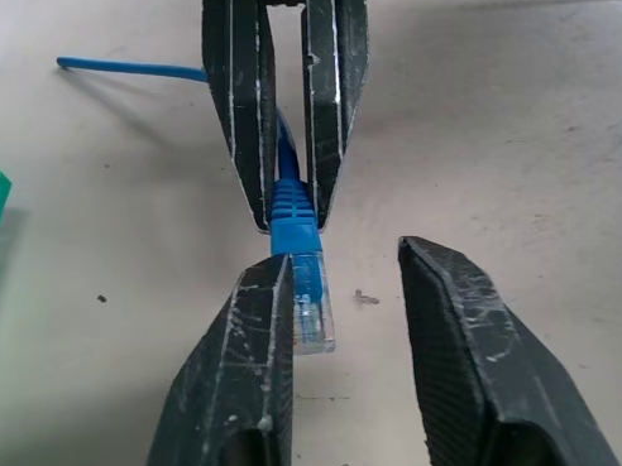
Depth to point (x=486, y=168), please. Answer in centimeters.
18.2 cm
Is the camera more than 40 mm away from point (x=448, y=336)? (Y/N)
Y
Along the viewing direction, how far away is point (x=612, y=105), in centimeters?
19.5 cm
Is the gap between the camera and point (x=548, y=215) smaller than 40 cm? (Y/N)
Y
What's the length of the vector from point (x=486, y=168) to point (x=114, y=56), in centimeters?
18.7 cm
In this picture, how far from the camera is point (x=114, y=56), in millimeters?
248 mm
